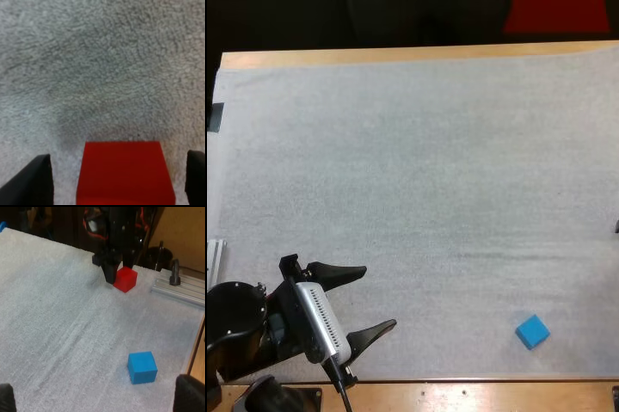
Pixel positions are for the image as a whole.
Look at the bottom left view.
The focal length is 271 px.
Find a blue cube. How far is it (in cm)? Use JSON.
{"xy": [142, 367], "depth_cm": 42.3}
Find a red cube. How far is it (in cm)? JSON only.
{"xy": [126, 279], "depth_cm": 55.1}
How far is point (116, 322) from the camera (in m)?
0.52
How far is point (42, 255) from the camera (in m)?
0.64
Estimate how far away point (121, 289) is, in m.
0.57
